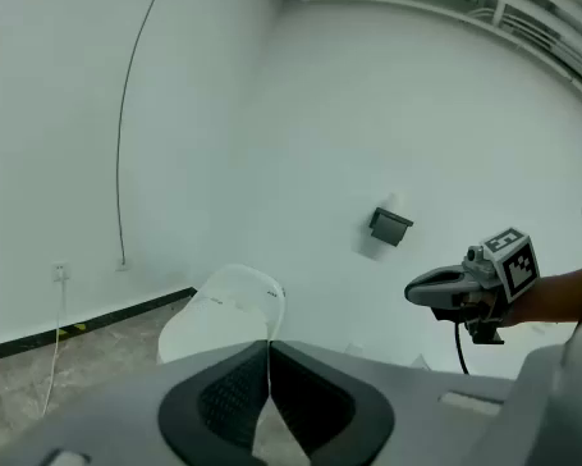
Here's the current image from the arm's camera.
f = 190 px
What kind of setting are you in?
Indoors, in a white-walled room
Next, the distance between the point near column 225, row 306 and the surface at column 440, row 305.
824 mm.
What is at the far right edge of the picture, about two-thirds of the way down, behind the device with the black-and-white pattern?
A person's arm
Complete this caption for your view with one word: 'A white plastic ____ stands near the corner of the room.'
chair
